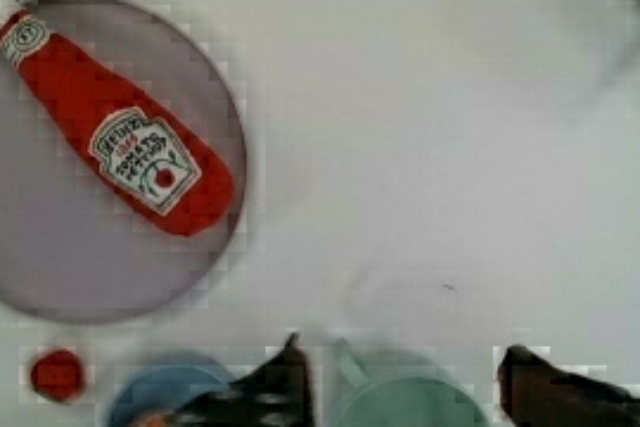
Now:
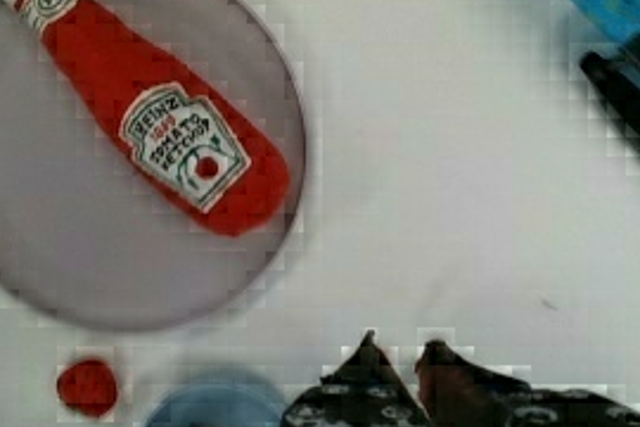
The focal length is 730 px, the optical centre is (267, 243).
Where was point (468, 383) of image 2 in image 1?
on the gripper
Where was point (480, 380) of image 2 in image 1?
on the gripper
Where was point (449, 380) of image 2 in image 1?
on the gripper
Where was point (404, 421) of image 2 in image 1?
on the gripper
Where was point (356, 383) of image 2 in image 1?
on the gripper
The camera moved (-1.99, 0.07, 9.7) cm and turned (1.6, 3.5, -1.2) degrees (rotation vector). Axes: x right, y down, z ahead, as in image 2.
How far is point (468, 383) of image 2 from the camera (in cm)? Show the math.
Same point in image 1: it moves with the camera, so can't triangulate
Estimated depth ≈ 13.9 cm
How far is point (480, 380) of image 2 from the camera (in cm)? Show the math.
Same point in image 1: it moves with the camera, so can't triangulate
Estimated depth ≈ 14.2 cm
